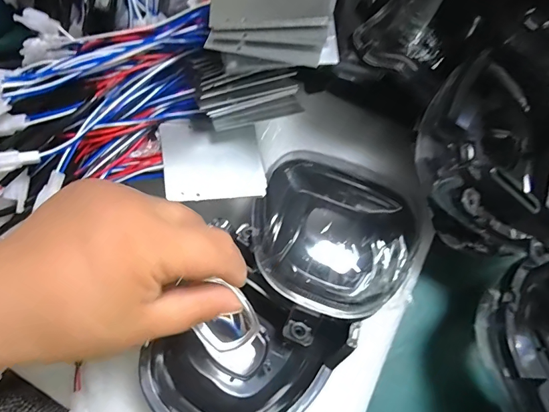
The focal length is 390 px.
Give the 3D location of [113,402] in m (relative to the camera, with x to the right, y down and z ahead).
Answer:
(-0.117, 0.143, 0.274)

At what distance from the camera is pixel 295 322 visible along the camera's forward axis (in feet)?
0.896

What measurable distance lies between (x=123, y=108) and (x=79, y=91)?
0.030m

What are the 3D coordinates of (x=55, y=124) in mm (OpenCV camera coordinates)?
(-150, -55, 254)

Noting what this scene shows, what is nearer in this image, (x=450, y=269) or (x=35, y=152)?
(x=35, y=152)

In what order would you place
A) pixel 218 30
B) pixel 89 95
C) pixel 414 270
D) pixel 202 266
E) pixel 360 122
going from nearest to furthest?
pixel 202 266
pixel 218 30
pixel 89 95
pixel 414 270
pixel 360 122

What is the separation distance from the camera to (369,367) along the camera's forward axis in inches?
12.41

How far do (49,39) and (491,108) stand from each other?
13.03 inches

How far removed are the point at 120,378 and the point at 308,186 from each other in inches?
7.95

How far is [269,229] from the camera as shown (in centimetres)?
26.9

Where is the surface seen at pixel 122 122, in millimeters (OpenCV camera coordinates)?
(-109, -60, 270)

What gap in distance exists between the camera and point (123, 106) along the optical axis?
26.8 centimetres

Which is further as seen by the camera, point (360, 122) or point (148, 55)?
point (360, 122)

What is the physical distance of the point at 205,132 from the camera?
0.925ft

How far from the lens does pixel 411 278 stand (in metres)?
0.340

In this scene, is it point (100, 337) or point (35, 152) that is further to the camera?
point (35, 152)

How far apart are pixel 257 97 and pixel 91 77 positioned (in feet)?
0.384

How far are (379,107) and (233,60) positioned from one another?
218 millimetres

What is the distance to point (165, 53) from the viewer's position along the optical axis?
26.7cm

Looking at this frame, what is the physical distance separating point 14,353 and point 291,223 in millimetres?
171

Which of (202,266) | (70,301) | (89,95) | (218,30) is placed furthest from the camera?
(89,95)

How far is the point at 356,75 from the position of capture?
13.59 inches

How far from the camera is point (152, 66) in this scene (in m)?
0.268
